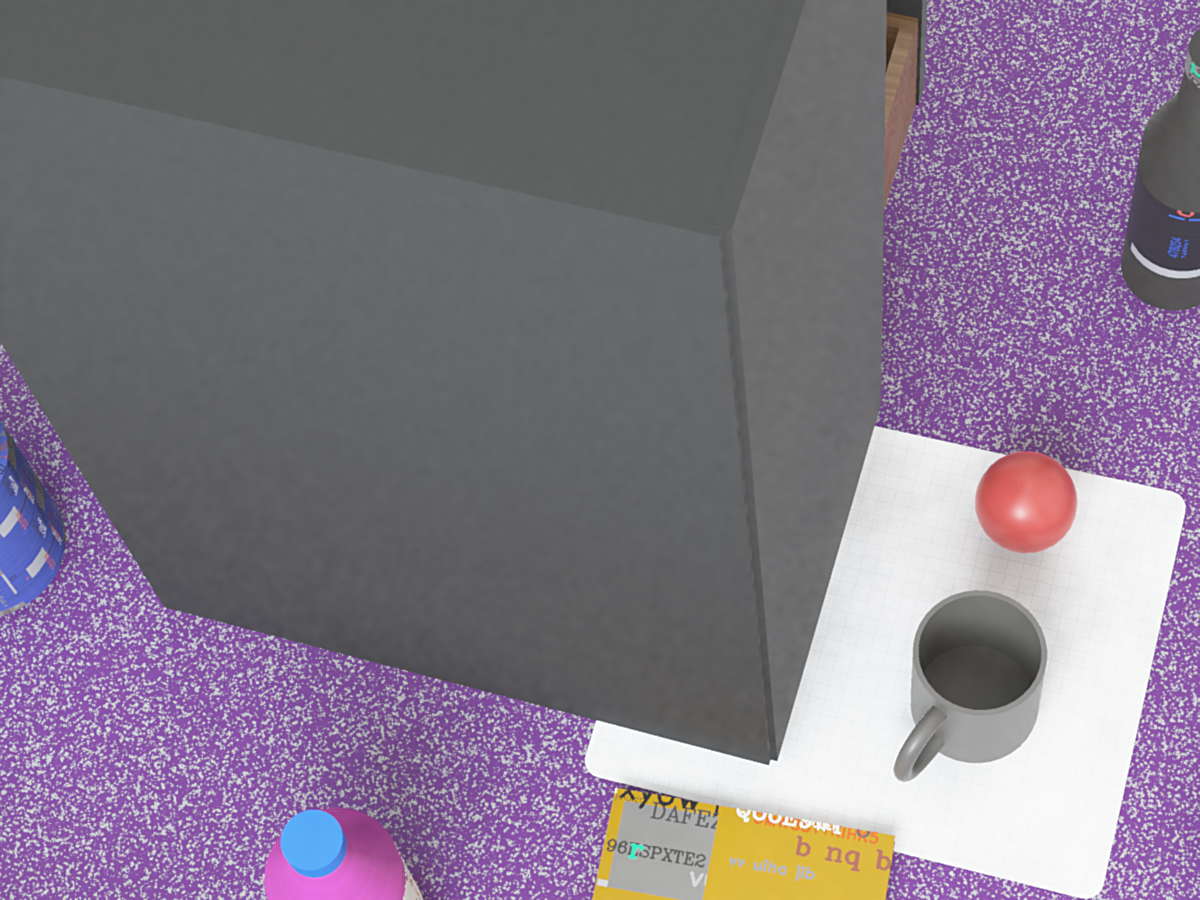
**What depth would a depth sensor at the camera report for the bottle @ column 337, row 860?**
1.33 metres

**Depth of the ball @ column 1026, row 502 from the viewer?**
1.52 metres

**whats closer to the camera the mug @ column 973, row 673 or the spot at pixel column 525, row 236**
the spot at pixel column 525, row 236

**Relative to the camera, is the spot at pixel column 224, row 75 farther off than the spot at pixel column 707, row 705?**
no

